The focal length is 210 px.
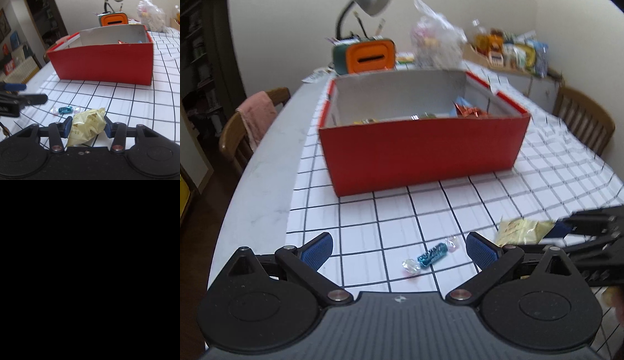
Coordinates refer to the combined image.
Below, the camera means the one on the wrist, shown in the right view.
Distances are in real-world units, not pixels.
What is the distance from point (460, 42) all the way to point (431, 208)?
666 millimetres

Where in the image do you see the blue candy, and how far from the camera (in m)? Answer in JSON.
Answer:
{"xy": [431, 253], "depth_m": 0.207}

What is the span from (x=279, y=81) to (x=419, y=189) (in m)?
1.11

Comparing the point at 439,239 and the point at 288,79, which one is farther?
the point at 288,79

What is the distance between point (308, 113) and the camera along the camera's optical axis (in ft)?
1.58

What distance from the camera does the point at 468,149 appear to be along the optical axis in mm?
260

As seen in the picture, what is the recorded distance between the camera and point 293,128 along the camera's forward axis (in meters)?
0.43

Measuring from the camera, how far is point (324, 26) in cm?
77.8

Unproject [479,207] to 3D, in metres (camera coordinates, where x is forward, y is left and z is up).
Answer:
(0.264, -0.107, -0.031)

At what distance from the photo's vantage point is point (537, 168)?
12.57 inches

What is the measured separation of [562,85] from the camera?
84.0cm

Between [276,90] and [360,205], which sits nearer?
[360,205]

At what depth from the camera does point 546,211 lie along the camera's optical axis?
0.25 metres

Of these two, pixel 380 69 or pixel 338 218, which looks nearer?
pixel 338 218

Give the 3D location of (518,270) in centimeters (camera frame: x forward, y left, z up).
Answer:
(7.6, -5.3, -3.8)

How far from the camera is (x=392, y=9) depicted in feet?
2.57

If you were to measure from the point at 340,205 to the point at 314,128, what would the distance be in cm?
24.0

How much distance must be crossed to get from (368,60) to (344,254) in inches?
24.63
